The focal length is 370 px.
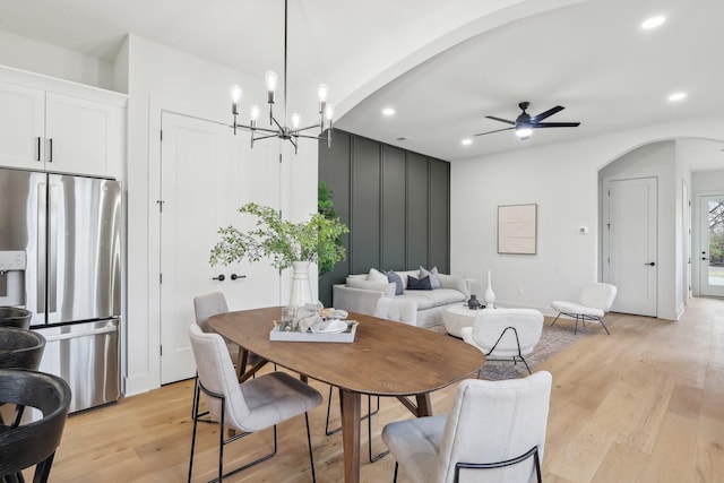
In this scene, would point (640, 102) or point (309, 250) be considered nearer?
point (309, 250)

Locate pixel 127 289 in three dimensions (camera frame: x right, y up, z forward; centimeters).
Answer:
(-192, -39, 303)

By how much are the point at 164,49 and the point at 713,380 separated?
5.71m

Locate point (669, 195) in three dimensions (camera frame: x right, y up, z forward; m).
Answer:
(4.79, 0.72, 5.78)

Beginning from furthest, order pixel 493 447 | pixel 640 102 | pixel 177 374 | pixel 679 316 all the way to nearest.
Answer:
pixel 679 316
pixel 640 102
pixel 177 374
pixel 493 447

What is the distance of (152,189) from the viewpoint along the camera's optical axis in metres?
3.12

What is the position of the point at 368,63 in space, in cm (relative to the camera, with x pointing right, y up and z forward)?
(5, 154, 322)

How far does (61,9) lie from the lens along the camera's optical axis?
2693 mm

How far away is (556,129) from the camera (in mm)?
5434

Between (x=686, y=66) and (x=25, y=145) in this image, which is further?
(x=686, y=66)

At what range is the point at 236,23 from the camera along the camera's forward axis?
9.45 feet

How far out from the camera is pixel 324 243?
2.23 m

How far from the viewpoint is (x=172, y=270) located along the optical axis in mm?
3246

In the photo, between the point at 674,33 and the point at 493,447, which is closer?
the point at 493,447

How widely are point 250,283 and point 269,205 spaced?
32.5 inches

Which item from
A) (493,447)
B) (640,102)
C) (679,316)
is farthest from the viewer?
(679,316)

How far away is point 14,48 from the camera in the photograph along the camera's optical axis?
118 inches

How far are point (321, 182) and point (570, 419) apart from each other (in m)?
3.51

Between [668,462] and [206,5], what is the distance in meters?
4.18

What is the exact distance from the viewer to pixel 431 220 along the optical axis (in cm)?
714

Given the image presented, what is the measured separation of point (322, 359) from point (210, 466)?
1.06 meters

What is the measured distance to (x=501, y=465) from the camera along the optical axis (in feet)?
3.74

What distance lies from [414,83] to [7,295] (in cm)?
381
